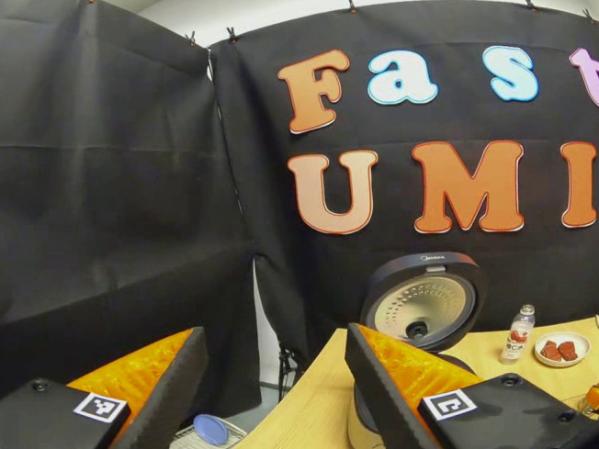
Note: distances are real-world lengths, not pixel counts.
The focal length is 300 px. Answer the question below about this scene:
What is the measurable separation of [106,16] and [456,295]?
1.242 m

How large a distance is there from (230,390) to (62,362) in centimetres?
89.1

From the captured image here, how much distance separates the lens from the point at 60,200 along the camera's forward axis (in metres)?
0.486

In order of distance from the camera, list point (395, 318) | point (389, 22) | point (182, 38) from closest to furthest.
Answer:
1. point (395, 318)
2. point (389, 22)
3. point (182, 38)

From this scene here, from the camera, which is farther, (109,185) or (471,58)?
(471,58)

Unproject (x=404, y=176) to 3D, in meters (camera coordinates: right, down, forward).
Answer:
(0.334, -0.165, 0.872)

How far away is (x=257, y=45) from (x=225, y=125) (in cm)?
41.6

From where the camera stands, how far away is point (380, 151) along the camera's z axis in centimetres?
88.9

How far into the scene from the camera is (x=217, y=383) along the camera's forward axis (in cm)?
103.7

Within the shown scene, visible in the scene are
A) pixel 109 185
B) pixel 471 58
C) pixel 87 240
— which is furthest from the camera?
pixel 471 58

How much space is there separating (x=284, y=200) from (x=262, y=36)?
0.790 meters

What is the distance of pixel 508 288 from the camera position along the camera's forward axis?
77.1 cm

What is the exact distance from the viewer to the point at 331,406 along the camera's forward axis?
0.555m

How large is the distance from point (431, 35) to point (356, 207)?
0.748m

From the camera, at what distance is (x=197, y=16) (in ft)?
3.525

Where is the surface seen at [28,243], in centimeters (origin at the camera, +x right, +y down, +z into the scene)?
(-54.7, 5.9, 40.5)

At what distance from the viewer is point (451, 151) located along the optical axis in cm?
79.1

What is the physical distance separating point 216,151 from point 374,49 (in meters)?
0.730

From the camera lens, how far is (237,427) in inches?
47.65

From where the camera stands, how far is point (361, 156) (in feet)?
3.008

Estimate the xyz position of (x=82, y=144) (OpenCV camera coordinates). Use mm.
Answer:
(-521, -213, 540)

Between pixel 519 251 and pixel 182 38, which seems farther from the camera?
pixel 182 38

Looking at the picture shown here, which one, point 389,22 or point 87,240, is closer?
point 87,240
